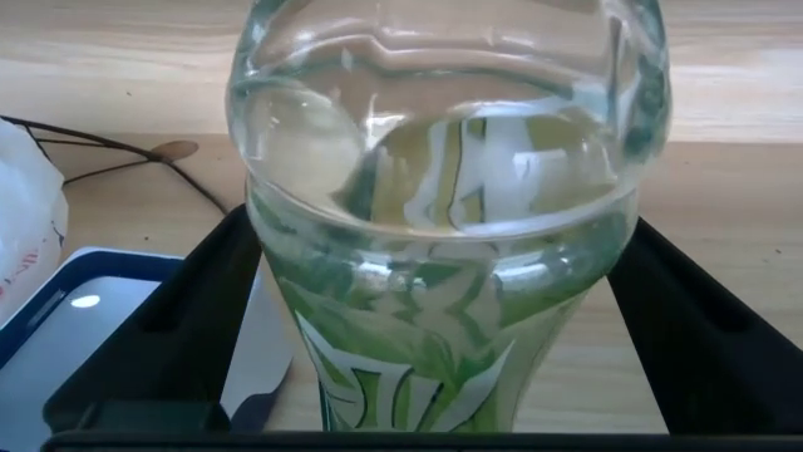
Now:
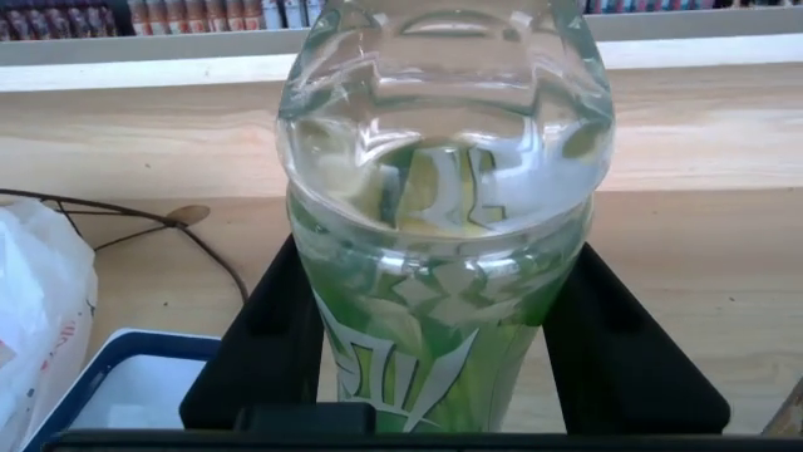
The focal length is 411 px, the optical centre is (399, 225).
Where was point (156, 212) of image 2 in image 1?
[139, 146]
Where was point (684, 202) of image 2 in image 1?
[718, 154]
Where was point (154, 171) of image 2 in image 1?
[138, 100]
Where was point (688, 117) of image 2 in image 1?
[733, 57]
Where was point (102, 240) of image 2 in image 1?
[79, 171]
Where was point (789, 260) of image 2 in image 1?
out of view
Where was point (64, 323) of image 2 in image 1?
[25, 250]
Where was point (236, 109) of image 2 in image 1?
[229, 30]
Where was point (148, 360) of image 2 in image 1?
[117, 282]
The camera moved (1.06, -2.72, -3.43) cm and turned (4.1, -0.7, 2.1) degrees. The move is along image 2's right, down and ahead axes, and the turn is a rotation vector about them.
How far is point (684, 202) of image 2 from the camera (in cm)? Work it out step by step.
Same point in image 1: (718, 154)
Lens distortion: small
With the camera's turn undone = (718, 154) rotated by (-4.1, 0.7, -2.1) degrees = (720, 172)
Disparity in x = 720 - 684 = 36 px
Pixels from centre = 720 - 399 = 321 px
Depth = (focal length * move right - pixels from centre * move ahead) / disparity = (411 * 1.06 - 321 * (-3.43)) / 36 = (435.66 - (-1101.03)) / 36 = 1536.69 / 36 = 42.7 cm
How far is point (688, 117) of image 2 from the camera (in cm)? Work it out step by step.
Same point in image 1: (733, 57)
Lens distortion: small
With the camera's turn undone = (733, 57) rotated by (-4.1, 0.7, -2.1) degrees = (726, 77)
Disparity in y = 77 - 117 = -40 px
Pixels from centre = 77 - 225 = -148 px
Depth = (focal length * move down - pixels from centre * move ahead) / disparity = (411 * (-2.72) - (-148) * (-3.43)) / (-40) = (-1117.92 - 507.64) / (-40) = -1625.56 / (-40) = 40.6 cm
